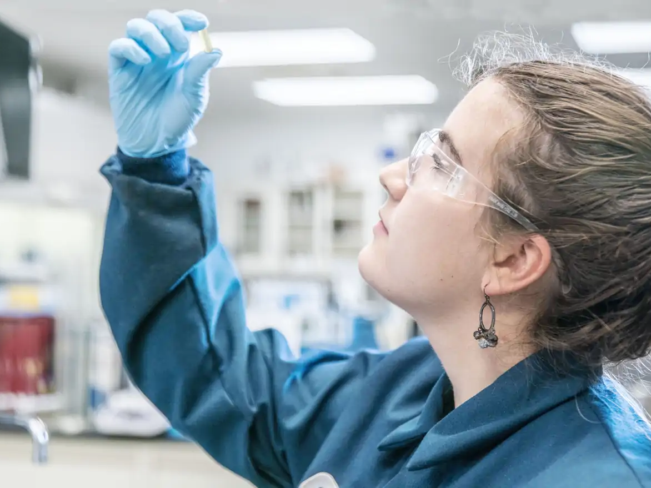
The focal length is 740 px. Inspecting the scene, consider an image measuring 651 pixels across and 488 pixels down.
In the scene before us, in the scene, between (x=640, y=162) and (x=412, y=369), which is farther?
(x=412, y=369)

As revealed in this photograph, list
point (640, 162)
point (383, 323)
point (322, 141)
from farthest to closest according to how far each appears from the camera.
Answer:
point (322, 141), point (383, 323), point (640, 162)

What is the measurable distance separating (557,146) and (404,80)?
452 cm

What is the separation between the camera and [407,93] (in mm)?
5773

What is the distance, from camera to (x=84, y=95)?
16.5 ft

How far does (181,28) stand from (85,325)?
97.6 inches

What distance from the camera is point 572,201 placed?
0.86 metres

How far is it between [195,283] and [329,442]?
31 cm

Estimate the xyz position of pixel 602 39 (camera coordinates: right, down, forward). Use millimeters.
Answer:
(435, -320, 1163)

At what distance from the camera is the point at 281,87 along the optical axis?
5784mm

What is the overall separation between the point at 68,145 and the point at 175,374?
4560mm

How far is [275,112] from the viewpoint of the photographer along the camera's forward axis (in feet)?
22.8

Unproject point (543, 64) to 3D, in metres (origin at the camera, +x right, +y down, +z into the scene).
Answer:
(0.28, -0.23, 0.97)

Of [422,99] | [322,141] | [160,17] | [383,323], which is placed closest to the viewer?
[160,17]

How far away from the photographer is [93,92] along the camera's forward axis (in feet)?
16.6

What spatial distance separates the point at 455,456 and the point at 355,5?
2.00ft

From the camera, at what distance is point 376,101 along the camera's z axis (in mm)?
6184

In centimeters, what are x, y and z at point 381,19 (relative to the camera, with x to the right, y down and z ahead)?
(8, -32, 106)

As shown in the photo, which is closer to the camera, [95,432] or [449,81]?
[449,81]

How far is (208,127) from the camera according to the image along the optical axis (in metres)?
7.52

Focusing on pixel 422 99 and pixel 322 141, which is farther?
pixel 322 141

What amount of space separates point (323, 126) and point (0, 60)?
18.4ft

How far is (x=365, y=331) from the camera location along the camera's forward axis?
328 centimetres
